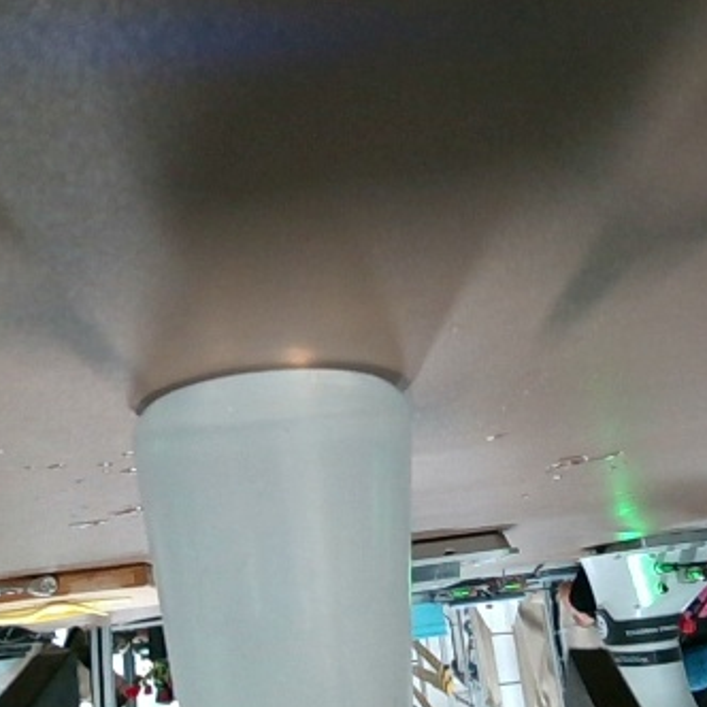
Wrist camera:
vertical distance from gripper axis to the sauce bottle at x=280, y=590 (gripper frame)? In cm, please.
Move 0.7 centimetres up.
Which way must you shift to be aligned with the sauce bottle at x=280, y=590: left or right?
I'm going with left.
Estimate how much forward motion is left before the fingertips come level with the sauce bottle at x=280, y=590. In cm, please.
About 1.7 centimetres, forward only.
